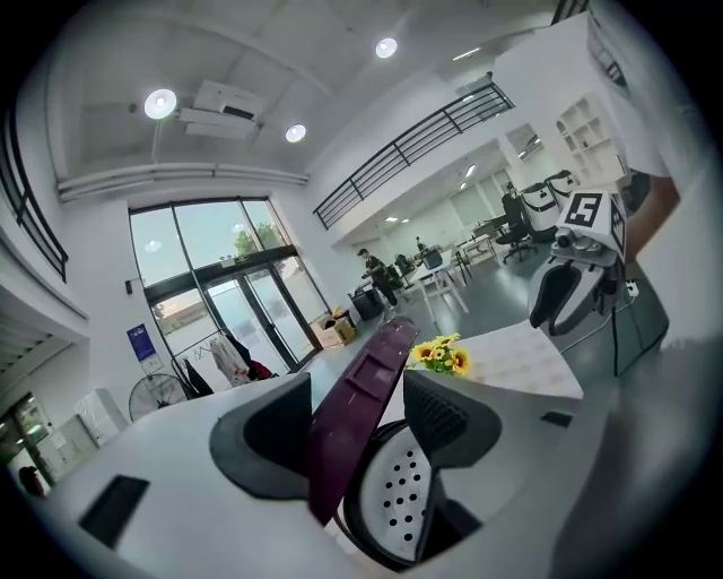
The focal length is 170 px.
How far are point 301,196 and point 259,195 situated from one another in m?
1.41

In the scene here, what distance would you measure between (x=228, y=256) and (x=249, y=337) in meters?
1.75

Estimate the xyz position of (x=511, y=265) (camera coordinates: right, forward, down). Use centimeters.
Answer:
(296.7, 259.5, -48.7)

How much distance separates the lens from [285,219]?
4.34 m

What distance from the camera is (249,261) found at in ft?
10.88

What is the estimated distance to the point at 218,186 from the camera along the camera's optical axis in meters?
2.90

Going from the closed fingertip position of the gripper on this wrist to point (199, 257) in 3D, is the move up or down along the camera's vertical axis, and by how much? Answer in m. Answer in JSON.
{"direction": "up", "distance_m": 0.692}

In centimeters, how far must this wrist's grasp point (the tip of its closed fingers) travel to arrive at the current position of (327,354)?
384.0

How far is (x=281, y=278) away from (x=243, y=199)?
246.5 cm

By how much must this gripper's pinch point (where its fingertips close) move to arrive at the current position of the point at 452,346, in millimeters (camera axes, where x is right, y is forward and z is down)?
(291, 367, 122)

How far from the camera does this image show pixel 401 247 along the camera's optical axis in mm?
6724

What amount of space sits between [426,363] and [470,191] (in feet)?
25.82

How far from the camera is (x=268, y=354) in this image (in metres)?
3.04

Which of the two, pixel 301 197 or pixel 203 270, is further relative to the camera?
pixel 301 197

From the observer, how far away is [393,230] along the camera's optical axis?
21.801 ft

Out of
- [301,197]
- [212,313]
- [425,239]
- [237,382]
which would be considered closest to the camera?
[237,382]

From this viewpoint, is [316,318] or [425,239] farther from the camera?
[425,239]

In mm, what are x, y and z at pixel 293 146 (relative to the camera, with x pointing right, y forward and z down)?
(-1737, 3713, -3972)

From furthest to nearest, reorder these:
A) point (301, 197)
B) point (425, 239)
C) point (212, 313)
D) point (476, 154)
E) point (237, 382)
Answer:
point (425, 239) > point (301, 197) > point (476, 154) > point (212, 313) > point (237, 382)

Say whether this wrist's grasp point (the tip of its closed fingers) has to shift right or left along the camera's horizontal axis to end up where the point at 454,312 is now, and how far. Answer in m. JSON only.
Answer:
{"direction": "right", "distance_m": 1.509}

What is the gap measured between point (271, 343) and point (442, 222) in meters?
6.82

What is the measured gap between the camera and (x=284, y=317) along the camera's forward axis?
3609 mm

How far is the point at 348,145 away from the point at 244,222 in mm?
3608

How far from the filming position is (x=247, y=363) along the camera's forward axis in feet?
7.35

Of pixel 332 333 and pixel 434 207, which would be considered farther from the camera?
pixel 434 207

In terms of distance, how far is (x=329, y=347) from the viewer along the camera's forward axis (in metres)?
3.83

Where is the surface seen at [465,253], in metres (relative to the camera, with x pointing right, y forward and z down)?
(2.970, 4.112, -0.995)
